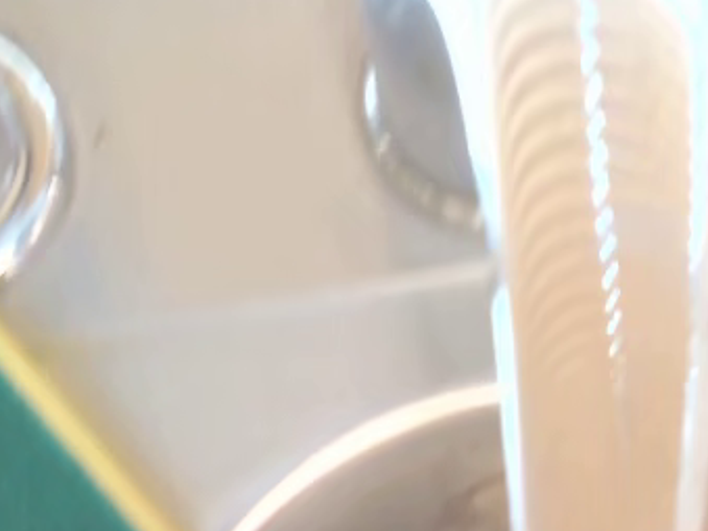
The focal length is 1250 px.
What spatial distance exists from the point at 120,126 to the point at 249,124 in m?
0.043

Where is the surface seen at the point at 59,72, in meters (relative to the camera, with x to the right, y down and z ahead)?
(-0.099, -0.065, 0.443)

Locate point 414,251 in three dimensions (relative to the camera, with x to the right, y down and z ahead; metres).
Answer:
(0.021, -0.005, 0.430)

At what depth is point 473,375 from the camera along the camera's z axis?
1.390ft

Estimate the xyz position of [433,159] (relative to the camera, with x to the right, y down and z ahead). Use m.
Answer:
(0.026, -0.035, 0.415)

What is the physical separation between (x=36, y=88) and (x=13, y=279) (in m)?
0.064

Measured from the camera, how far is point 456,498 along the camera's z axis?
0.419 m

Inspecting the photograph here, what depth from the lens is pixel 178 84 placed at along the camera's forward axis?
1.445 ft

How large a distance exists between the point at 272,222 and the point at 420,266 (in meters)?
0.053

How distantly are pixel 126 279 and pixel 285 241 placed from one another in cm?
5.5

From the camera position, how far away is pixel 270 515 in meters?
0.420

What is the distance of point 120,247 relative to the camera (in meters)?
0.435

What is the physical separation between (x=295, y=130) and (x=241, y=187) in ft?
0.088

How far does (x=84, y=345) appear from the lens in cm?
43.1

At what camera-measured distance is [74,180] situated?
438 millimetres

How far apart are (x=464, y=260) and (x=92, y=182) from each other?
0.128m

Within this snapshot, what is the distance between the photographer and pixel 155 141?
1.439ft

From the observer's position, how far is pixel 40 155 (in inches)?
16.92
